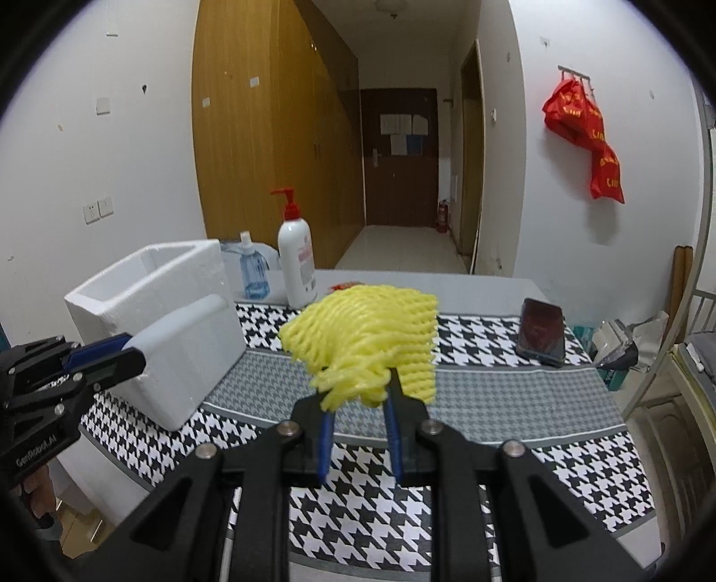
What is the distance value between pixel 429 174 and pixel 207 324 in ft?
12.41

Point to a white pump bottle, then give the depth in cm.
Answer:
[295, 259], 41.9 cm

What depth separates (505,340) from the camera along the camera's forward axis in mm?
354

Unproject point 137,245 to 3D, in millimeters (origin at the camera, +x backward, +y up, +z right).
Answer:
(-1044, 306, -1138)

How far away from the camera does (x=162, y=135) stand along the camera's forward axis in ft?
3.35

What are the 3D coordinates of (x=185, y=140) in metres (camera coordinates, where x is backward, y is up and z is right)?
(-1.208, 1.009, -1.060)

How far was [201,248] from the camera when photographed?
10.37 inches

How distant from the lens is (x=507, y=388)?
277mm

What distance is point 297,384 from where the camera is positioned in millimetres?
309

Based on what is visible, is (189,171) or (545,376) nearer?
(545,376)

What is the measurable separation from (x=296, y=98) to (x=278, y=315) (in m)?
1.67

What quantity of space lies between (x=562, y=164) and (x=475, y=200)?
1.58m

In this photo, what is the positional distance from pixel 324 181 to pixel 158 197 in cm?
136.3

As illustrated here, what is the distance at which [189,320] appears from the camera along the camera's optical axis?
155mm

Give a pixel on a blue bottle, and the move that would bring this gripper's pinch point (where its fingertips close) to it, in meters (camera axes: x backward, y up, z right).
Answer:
(252, 273), offset (-0.357, 0.095, -0.200)

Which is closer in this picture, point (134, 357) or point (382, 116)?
point (134, 357)

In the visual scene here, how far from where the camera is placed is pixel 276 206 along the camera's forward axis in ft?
4.70

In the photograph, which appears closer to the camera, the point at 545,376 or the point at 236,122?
the point at 545,376

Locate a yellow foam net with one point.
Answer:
(367, 340)

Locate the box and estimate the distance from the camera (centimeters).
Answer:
(156,286), 20.8 centimeters

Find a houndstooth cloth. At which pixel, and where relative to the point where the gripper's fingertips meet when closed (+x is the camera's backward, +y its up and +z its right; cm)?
(514, 403), offset (-12.8, -7.3, 17.3)

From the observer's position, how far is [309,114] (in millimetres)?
1626

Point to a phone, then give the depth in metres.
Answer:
[542,331], 0.343 metres
